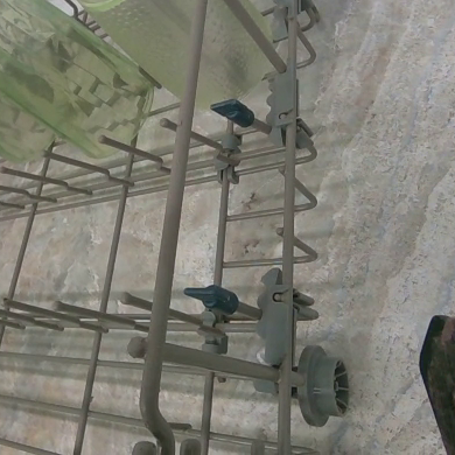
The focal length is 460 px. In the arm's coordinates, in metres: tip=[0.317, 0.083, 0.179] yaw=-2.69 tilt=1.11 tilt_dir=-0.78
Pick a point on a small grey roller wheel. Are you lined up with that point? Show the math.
Small grey roller wheel: at (323, 393)
Spot straight below the gripper: (400, 404)
Gap right in the image ≈ -0.026 m
Gap up in the image ≈ 0.004 m
Image right, in the arm's axes = (cos(yaw), sin(yaw)) = (cos(-2.69), sin(-2.69)) = (-0.900, -0.436)
Image up, in the arm's axes = (-sin(yaw), cos(yaw)) = (0.436, -0.900)
Move = gap right × image right + gap up × image up = -0.026 × (-0.900, -0.436) + 0.004 × (0.436, -0.900) = (0.025, 0.008) m
New position = tip + move = (0.317, 0.083) + (0.025, 0.008) = (0.342, 0.091) m
Distance to move = √(0.025² + 0.008²) = 0.026 m
Lined up (within 0.02 m)? 0.026 ≥ 0.02, so no
